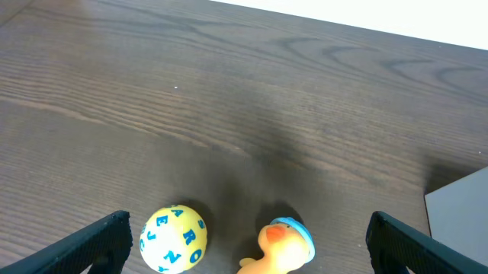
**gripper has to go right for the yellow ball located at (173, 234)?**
No.

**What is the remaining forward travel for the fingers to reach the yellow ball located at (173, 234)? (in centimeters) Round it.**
Approx. 9 cm.

